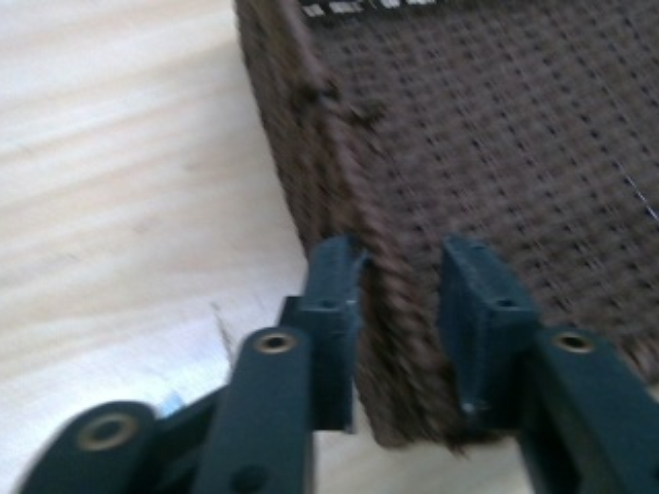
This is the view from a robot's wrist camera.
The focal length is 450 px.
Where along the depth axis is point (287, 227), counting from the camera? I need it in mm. 234 millimetres
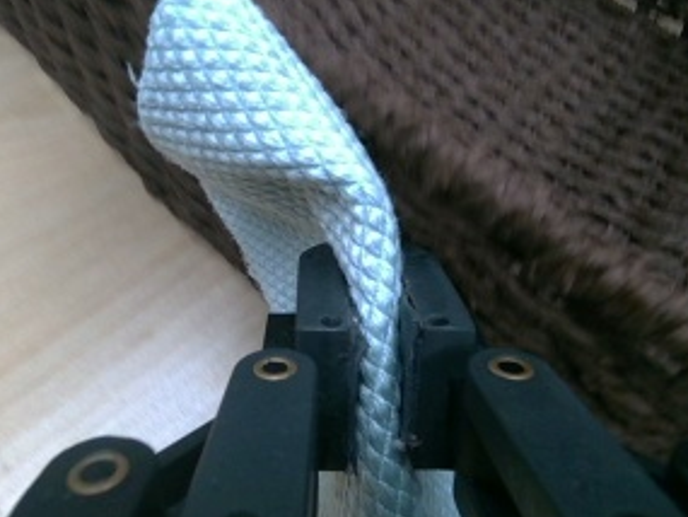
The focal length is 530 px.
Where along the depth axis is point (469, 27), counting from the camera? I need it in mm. 281 millimetres
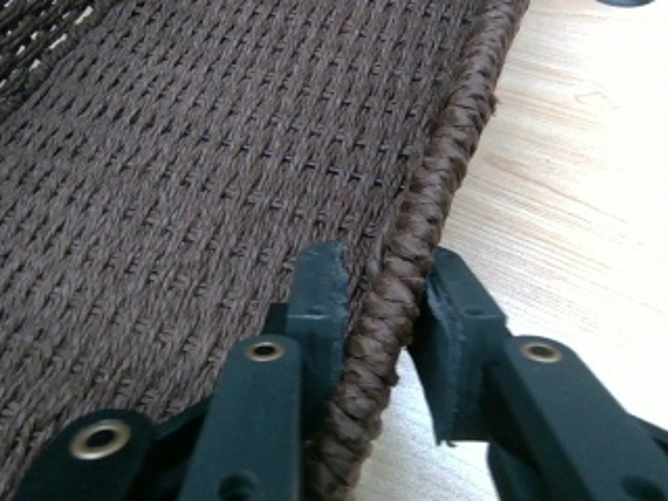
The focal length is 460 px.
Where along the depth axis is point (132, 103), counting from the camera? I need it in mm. 243 millimetres
